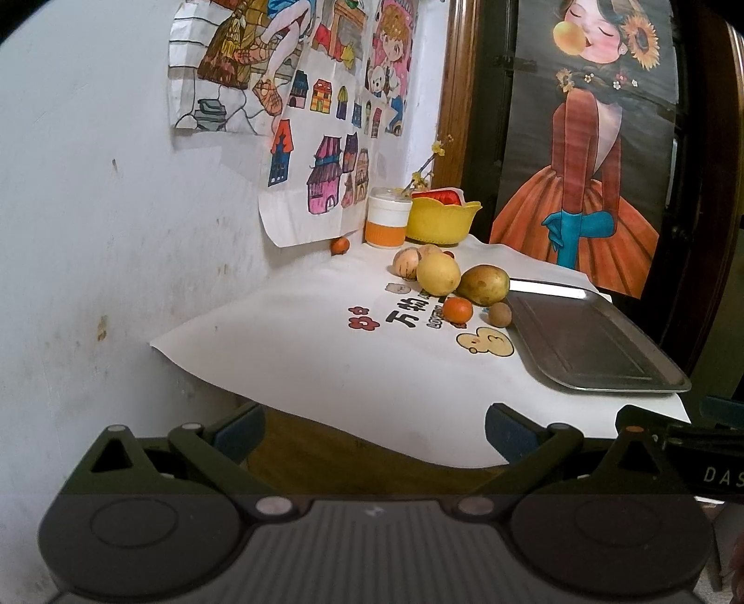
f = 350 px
Prompt: Distance, the small orange at (458, 309) to the yellow round fruit at (437, 273)? No need to be exact.
Response: approximately 71 mm

Prompt: Is the breadth of the yellow round fruit at (437, 273) smaller than 40 mm?
Response: no

Prompt: Estimate depth: the small orange at (458, 309). No need to be exact.
Response: approximately 358 mm

